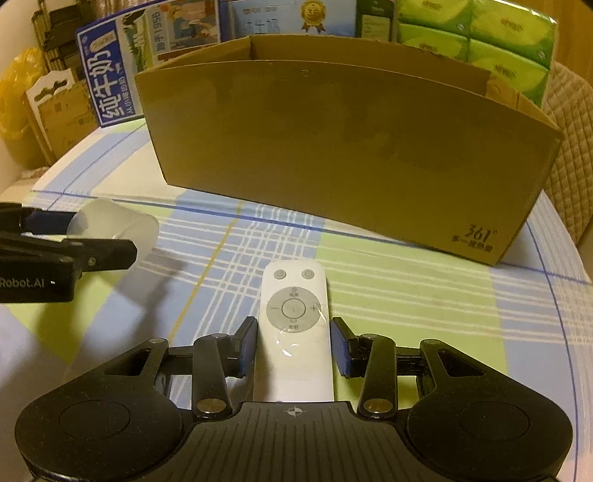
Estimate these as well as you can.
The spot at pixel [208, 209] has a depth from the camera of 24.8 centimetres.
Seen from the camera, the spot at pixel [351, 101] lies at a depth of 15.4 centimetres.
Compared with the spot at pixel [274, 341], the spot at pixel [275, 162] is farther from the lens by 7.9 centimetres.
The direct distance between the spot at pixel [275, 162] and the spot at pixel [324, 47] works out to 21.5 centimetres.
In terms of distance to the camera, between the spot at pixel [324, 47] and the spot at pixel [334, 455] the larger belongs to the spot at pixel [324, 47].
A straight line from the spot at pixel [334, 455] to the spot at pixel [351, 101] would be 16.9 centimetres long.
